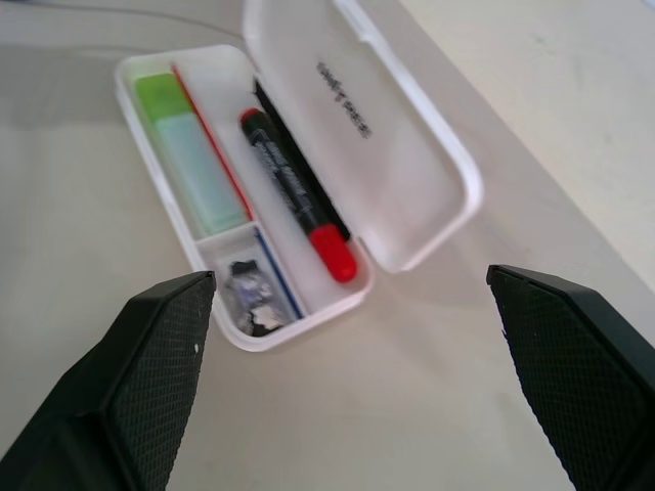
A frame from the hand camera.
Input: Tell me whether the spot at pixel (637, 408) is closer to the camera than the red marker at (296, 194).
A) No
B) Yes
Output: B
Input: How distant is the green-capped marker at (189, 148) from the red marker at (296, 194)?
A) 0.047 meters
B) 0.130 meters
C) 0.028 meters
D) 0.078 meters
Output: D
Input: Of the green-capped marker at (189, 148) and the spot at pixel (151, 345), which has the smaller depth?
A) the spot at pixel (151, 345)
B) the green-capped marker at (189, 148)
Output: A
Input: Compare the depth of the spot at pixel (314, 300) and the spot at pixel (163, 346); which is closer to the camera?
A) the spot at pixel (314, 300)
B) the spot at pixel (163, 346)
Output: B
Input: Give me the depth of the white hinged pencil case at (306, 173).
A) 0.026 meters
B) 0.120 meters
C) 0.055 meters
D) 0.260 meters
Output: D
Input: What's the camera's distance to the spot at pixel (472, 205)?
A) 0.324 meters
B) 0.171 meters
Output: B
